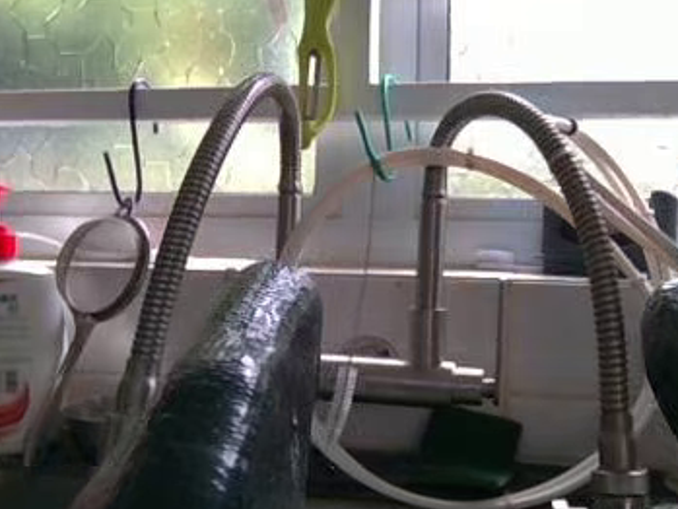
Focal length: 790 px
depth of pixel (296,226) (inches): 19.7
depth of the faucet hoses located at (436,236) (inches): 18.8
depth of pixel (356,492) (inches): 18.5
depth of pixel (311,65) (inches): 20.8
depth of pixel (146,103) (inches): 23.5
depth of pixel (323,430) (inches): 18.2
